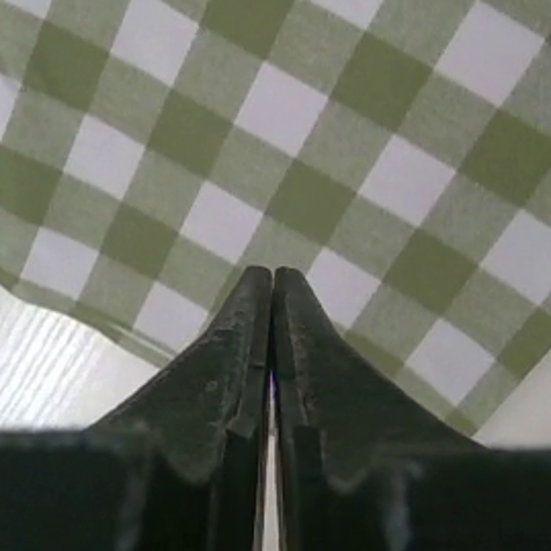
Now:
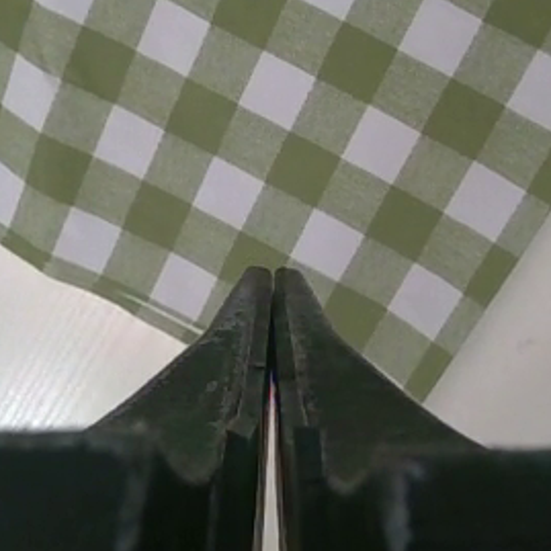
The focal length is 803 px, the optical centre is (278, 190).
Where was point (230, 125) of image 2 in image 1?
[223, 147]
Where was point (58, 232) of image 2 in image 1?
[26, 252]
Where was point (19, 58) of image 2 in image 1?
out of view
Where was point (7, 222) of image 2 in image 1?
out of view
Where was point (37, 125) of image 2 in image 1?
out of view
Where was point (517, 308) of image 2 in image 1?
out of view
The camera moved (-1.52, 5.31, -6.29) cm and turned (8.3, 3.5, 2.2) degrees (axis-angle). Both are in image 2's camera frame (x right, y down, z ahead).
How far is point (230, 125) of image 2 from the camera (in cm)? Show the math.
Same point in image 1: (223, 147)
Lens distortion: small
Corrected for the turn = (223, 147) rotated by (-8.3, -3.5, -2.2) degrees = (174, 267)
Shift in y = 267 - 125 = 142 px
Pixels from centre = 267 - 190 = 77 px
Depth = (focal length × move down - pixels from centre × move ahead) / shift = (803 × 5.31 - 77 × (-6.29)) / 142 = (4263.93 - (-484.33)) / 142 = 4748.26 / 142 = 33.4 cm
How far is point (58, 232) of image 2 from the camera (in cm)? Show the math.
Same point in image 1: (26, 252)
Lens distortion: small
Corrected for the turn = (26, 252) rotated by (-8.3, -3.5, -2.2) degrees = (-31, 385)
Shift in y = 385 - 232 = 153 px
Pixels from centre = 385 - 190 = 195 px
Depth = (focal length × move down - pixels from centre × move ahead) / shift = (803 × 5.31 - 195 × (-6.29)) / 153 = (4263.93 - (-1226.55)) / 153 = 5490.48 / 153 = 35.9 cm
